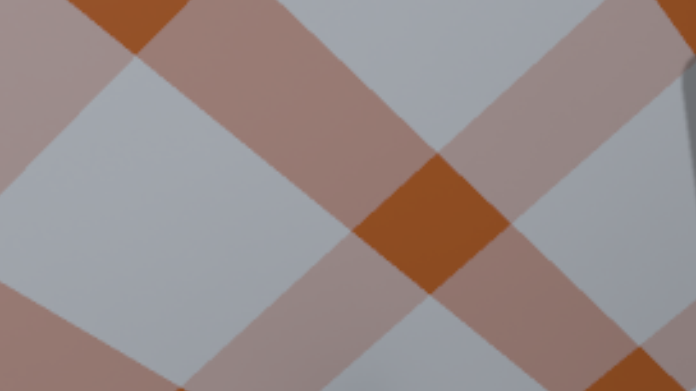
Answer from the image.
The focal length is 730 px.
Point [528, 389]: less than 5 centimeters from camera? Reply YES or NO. NO
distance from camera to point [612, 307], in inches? roughly 4.2 inches
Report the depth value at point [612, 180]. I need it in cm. roughly 9.6 centimeters
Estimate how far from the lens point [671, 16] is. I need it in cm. roughly 8.6 centimeters
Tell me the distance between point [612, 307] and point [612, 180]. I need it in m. roughly 0.022 meters
